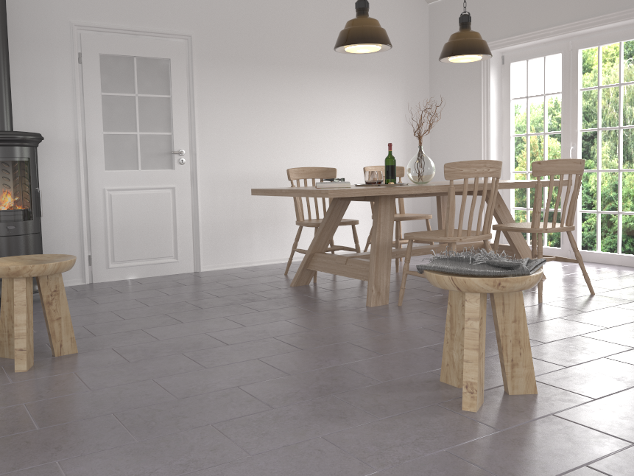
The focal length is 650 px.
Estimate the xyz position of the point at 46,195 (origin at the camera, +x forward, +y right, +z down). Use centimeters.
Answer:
(504, -211, -33)

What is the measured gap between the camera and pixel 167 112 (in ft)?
18.2

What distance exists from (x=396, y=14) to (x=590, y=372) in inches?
196

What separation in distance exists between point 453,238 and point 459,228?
0.07 m

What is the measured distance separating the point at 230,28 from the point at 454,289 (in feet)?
13.8

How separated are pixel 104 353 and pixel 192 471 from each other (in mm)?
1449

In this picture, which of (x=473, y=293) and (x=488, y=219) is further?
(x=488, y=219)

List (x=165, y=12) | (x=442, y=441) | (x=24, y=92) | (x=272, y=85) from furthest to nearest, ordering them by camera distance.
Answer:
(x=272, y=85) > (x=165, y=12) > (x=24, y=92) > (x=442, y=441)

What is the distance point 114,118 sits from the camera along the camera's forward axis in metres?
5.31

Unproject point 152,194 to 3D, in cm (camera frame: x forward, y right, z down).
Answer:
(550, -140, -37)

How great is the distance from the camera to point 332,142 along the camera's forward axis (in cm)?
647

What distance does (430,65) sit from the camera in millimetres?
7075

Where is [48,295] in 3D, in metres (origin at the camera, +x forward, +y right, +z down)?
(3.09, -1.28, 0.27)

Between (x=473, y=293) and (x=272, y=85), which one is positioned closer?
(x=473, y=293)

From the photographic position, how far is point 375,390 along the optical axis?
2.57 meters

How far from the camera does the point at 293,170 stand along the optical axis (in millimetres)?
5440

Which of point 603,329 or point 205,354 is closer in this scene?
point 205,354

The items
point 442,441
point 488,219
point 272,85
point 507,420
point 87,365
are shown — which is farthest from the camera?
point 272,85

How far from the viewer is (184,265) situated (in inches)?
225

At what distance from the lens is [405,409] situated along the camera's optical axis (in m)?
2.36

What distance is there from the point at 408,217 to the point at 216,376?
10.2ft

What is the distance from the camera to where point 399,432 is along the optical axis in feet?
7.06

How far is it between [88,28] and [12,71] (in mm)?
692
